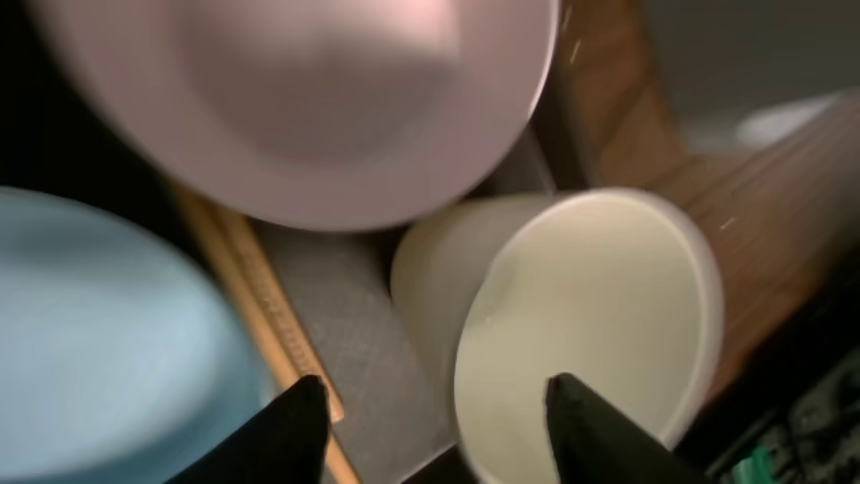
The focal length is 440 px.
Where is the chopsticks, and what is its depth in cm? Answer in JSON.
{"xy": [257, 309], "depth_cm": 15.4}
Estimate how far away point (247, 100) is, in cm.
14.2
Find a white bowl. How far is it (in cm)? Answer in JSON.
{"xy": [311, 94], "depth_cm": 14.9}
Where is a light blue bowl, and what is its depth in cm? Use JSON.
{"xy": [94, 338], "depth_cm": 13.8}
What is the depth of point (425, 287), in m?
0.121
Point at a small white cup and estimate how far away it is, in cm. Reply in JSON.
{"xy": [578, 323], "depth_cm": 14.7}
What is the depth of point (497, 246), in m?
0.093
